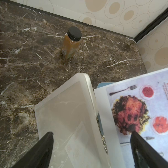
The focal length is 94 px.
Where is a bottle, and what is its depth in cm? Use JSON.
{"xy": [71, 42], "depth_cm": 29.6}
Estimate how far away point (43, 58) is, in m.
0.326
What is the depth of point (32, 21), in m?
0.350
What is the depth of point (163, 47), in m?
0.598
